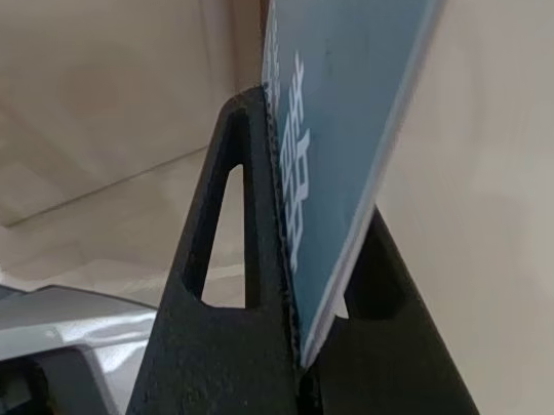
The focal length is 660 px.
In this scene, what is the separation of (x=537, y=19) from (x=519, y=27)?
15 mm

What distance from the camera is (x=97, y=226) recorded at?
1.078m

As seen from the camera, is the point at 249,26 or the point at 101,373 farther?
the point at 249,26

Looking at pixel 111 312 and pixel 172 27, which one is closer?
pixel 111 312

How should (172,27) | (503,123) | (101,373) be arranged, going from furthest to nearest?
(172,27) > (101,373) > (503,123)

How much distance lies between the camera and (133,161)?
109.0 centimetres

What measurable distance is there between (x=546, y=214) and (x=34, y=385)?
565 millimetres

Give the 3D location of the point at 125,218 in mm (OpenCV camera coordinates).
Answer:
(-252, 18, 1083)

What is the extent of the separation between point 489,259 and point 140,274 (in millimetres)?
653

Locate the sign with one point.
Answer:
(359, 33)

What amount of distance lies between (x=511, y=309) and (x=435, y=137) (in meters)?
0.142

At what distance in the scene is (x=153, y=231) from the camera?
107.2cm

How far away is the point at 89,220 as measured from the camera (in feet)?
3.551

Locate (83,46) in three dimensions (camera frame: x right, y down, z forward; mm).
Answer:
(-258, -213, 845)

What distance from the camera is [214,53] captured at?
3.201 feet

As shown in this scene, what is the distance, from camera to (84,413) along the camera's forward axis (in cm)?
70.2

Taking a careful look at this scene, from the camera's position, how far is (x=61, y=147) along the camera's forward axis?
3.208ft

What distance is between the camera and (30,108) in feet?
2.905
